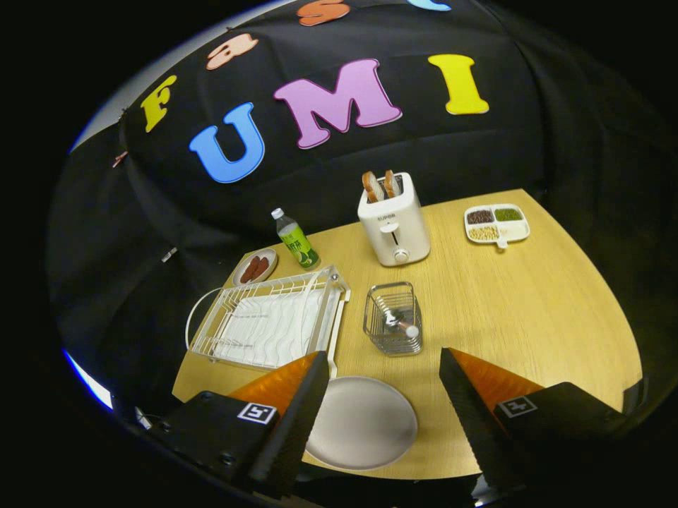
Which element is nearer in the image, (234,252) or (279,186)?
(279,186)

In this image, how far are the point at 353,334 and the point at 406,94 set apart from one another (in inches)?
29.46

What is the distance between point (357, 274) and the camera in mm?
542

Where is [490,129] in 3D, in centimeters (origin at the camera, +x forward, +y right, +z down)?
(52.5, 45.8, -48.1)

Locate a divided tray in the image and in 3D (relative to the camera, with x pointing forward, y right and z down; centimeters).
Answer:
[497, 224], at (43.3, 35.5, -8.2)

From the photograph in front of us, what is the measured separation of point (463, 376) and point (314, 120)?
0.780 metres

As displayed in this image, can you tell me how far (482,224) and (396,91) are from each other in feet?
1.711

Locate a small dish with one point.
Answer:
(255,267)

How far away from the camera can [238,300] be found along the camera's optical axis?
2.219 feet

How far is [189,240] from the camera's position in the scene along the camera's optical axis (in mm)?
1005

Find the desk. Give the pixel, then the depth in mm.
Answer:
(533,317), 250 mm

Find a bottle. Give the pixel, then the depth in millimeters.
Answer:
[295, 238], 597 millimeters

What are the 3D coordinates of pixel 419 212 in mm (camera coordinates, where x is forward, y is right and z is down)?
(447, 163, -101)

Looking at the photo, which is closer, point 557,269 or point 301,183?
point 557,269

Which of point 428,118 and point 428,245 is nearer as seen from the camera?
point 428,245

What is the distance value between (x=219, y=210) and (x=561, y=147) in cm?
135.9

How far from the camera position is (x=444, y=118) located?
1.783 feet

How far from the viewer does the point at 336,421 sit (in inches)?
10.65

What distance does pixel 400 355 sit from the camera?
1.043 feet

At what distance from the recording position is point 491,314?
0.299 meters

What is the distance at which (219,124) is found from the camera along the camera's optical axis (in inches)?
25.06

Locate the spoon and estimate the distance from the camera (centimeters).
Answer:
[397, 321], 36.2 centimeters
